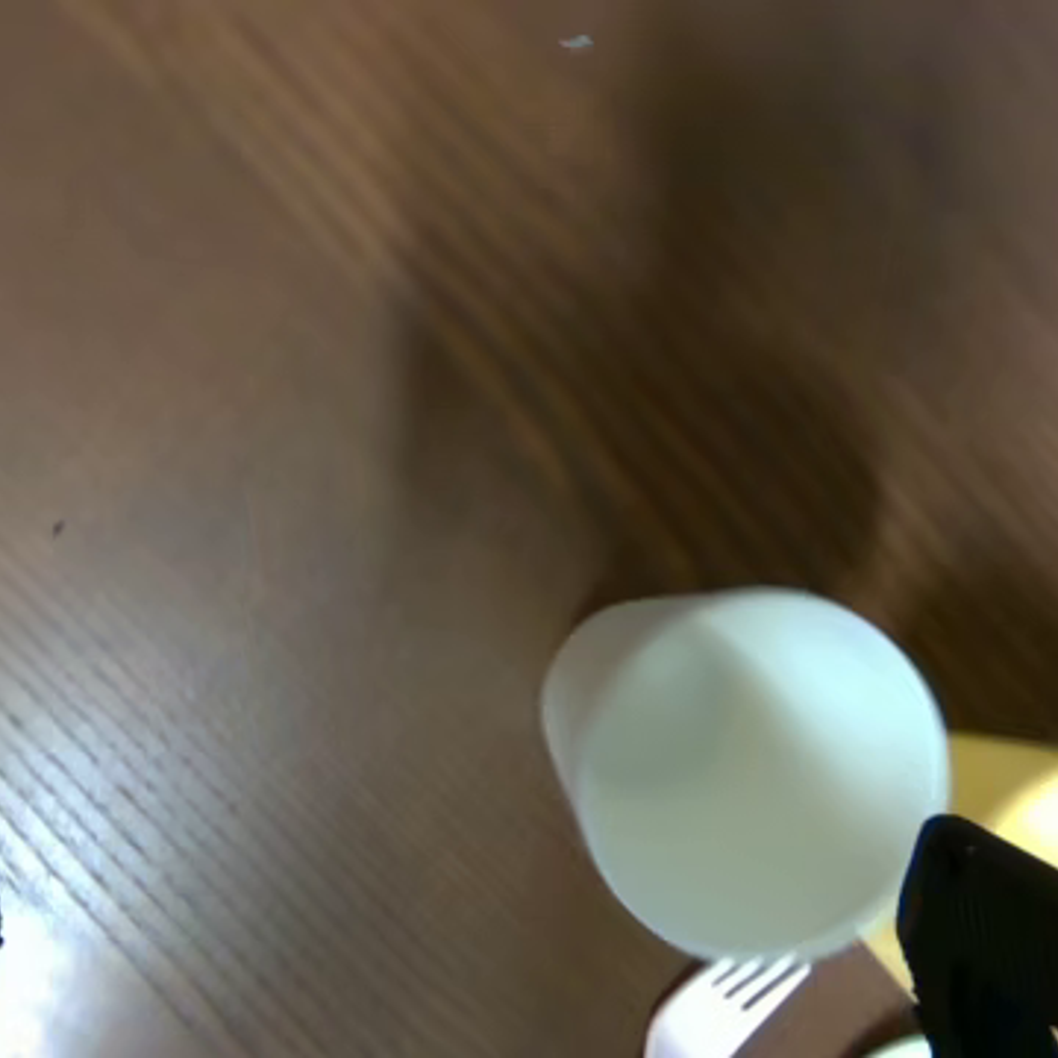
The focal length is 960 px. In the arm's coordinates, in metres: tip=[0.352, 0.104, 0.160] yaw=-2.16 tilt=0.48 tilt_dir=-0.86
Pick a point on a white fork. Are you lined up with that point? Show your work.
White fork: at (727, 1000)
Where the gripper would land: (343, 657)
Gap right in the image ≈ 0.114 m
Gap up in the image ≈ -0.102 m
Image right, in the arm's axes = (cos(yaw), sin(yaw)) = (cos(-2.16), sin(-2.16)) = (-0.556, -0.831)
Image up, in the arm's axes = (-sin(yaw), cos(yaw)) = (0.831, -0.556)
Move = gap right · image right + gap up · image up = 0.114 · (-0.556, -0.831) + (-0.102) · (0.831, -0.556) = (-0.148, -0.038) m
Goal = tip + move = (0.352, 0.104) + (-0.148, -0.038) = (0.204, 0.066) m
Distance to move = √((-0.148)² + (-0.038)²) = 0.153 m
Lined up (within 0.02 m)? 0.153 ≥ 0.02, so no
